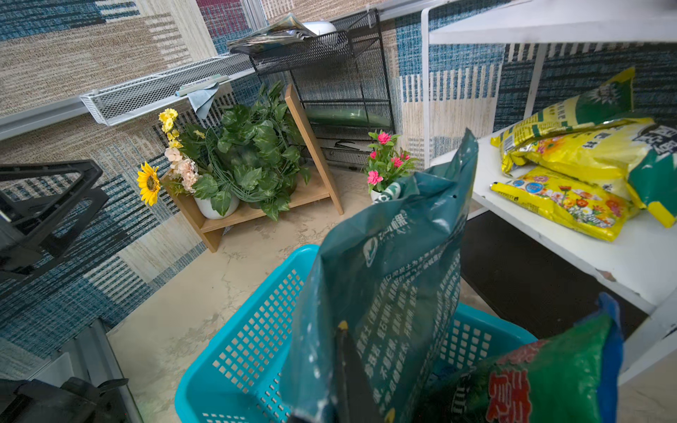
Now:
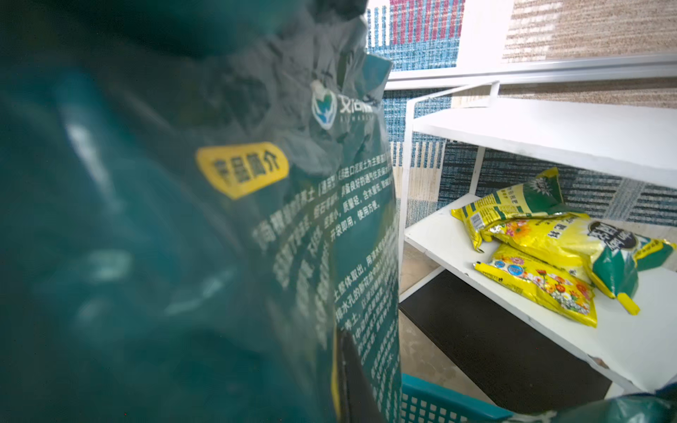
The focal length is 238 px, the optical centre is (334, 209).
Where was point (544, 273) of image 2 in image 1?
[567, 189]
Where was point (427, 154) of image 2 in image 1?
[479, 81]
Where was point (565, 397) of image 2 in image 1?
hidden
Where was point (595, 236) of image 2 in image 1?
[641, 140]
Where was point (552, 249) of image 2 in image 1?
[582, 162]
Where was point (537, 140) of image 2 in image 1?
[548, 20]
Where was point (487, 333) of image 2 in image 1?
[523, 270]
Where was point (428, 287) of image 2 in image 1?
[465, 226]
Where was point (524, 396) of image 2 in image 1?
[547, 328]
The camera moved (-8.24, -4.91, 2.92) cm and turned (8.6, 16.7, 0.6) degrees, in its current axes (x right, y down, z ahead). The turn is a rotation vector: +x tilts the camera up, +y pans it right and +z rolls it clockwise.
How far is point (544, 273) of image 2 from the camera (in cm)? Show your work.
In image 1: (567, 189)
Lens distortion: small
Corrected for the turn = (567, 189) rotated by (-8.6, -16.7, -0.6) degrees = (459, 224)
Parallax in x = 459 - 544 = -85 px
Pixels from centre = 459 - 334 = 125 px
Depth = (focal length * move right - pixels from centre * move ahead) / parallax = (238 * (-8.24) - 125 * 2.92) / (-85) = (-1961.12 - 365) / (-85) = -2326.12 / (-85) = 27.4 cm
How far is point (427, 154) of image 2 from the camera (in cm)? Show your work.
In image 1: (479, 81)
Lens distortion: small, but non-square pixels can throw off triangulation
Depth: about 58.2 cm
